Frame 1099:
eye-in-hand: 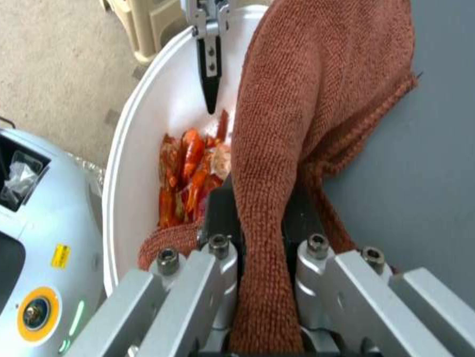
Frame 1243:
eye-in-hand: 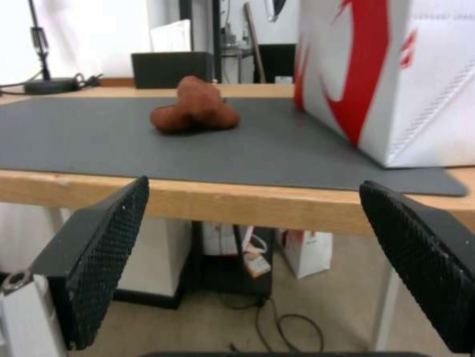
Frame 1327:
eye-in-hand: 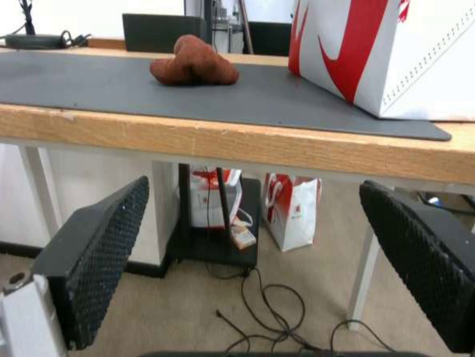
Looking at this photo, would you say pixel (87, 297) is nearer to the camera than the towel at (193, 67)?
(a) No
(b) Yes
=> (b)
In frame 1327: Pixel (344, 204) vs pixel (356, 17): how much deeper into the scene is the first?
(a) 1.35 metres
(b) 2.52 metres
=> (a)
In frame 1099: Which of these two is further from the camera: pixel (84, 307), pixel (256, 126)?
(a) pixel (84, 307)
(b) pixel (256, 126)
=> (a)
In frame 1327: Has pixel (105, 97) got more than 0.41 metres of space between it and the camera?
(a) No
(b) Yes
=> (a)
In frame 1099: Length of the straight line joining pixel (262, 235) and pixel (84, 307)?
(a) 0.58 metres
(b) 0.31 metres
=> (a)
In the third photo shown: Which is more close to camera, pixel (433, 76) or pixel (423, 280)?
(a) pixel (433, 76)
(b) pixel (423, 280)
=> (b)
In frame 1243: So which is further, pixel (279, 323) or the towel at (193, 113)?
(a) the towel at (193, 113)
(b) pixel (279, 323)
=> (b)
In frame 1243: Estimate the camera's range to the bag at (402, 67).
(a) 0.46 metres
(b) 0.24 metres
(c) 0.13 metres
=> (b)
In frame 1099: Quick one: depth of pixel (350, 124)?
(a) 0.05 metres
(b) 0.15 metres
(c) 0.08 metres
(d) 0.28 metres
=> (b)
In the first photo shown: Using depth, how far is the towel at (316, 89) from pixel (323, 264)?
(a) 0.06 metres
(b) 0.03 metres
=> (a)
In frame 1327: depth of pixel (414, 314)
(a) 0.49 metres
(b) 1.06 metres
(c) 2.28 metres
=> (b)
